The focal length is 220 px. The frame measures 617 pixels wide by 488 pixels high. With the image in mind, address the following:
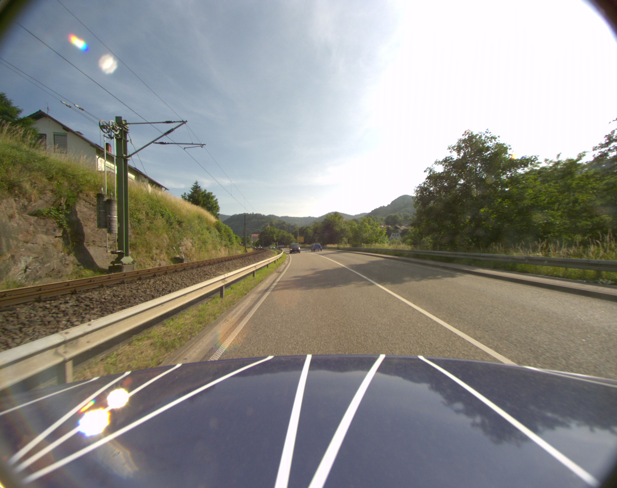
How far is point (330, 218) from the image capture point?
58.2m

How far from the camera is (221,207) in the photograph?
163ft

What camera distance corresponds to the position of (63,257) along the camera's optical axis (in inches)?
353

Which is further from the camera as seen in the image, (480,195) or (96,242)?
(480,195)

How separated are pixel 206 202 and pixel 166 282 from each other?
153 ft

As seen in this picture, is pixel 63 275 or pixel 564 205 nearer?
pixel 63 275

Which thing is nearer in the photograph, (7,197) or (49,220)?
(7,197)

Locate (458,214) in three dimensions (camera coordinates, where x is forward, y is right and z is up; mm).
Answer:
(14065, 9635, 2084)

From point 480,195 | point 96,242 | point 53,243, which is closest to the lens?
point 53,243

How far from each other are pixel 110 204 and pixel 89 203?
6.27 ft

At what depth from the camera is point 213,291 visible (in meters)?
5.60

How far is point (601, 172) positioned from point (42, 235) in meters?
37.4

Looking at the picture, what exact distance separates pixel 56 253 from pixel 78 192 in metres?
3.36

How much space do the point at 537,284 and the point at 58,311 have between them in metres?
11.5

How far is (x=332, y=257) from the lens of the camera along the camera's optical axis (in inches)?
948

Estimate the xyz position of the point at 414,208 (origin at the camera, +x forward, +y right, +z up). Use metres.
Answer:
(18.65, 9.03, 3.28)

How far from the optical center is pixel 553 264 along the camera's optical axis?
7469 mm

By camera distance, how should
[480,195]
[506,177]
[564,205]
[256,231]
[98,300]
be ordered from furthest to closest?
[256,231] > [564,205] > [480,195] > [506,177] > [98,300]

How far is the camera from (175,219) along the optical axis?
17.9 meters

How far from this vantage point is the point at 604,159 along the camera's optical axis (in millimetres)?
19621

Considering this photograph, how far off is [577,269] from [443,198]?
10.0 meters

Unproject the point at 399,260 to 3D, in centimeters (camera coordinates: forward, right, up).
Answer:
(1546, 640, -103)

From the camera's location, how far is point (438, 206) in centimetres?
1733
